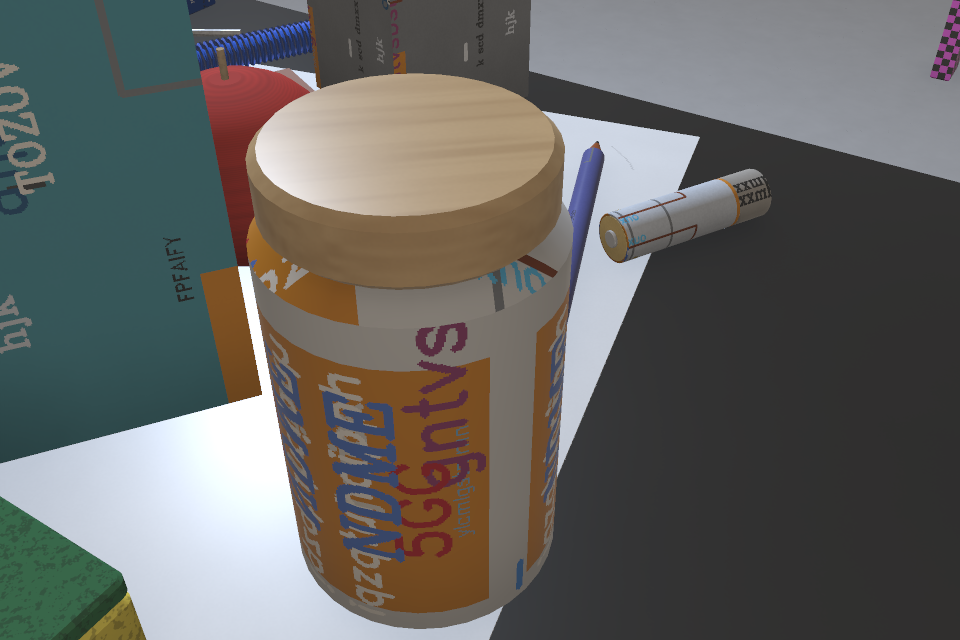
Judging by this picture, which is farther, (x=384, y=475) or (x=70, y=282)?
(x=70, y=282)

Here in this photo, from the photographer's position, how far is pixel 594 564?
246mm

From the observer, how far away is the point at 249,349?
281 mm

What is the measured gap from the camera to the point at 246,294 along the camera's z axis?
33.4 cm

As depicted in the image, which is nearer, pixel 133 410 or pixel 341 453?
pixel 341 453

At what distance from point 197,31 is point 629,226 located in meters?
0.290

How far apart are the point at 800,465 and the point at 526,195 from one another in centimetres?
14.7

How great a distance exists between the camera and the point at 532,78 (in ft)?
1.543

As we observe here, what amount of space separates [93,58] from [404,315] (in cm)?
10.6

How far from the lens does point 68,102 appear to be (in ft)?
0.726

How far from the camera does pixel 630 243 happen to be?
0.336 m

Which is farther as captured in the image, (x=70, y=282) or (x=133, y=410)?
(x=133, y=410)

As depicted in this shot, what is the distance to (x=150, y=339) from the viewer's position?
26.6 centimetres

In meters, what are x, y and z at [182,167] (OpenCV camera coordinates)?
(-0.074, -0.038, 0.241)

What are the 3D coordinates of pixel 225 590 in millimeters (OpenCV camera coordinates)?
(-62, 66, 239)

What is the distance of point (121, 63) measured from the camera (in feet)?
0.725

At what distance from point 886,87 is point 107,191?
2405 mm
